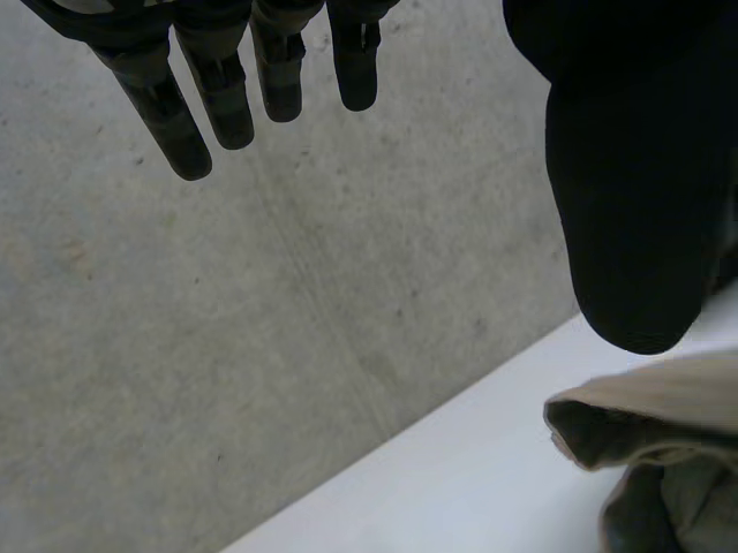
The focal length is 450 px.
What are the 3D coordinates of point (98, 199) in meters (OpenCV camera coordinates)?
(-0.338, -0.101, 0.560)

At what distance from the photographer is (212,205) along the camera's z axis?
605mm

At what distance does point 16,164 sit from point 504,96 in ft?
2.39

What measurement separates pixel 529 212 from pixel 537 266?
95mm

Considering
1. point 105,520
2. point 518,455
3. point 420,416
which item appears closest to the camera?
point 518,455

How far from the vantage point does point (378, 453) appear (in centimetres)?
61.8

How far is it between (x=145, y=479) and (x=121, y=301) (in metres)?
0.22

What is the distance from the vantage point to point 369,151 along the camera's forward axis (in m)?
0.69

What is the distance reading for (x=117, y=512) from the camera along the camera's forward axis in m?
0.53

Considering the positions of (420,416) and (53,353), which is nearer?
(53,353)

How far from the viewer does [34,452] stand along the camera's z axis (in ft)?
1.67

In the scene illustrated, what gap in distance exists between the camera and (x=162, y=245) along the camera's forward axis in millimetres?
578

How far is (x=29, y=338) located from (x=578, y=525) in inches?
23.17

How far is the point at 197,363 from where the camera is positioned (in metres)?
0.58

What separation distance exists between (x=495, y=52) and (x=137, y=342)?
73.8cm

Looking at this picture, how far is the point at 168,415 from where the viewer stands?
55.9cm

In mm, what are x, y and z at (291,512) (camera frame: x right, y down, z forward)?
(-100, 294, 570)

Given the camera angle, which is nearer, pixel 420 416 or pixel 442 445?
pixel 442 445

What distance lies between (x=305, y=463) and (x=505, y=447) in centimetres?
27.6

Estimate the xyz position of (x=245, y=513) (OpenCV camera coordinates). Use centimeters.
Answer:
(-16.0, 29.8, 57.4)

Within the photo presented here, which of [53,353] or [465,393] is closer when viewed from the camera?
[53,353]

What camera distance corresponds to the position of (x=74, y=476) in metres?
0.52

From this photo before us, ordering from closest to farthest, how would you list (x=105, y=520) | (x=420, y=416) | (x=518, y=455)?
(x=518, y=455) → (x=105, y=520) → (x=420, y=416)
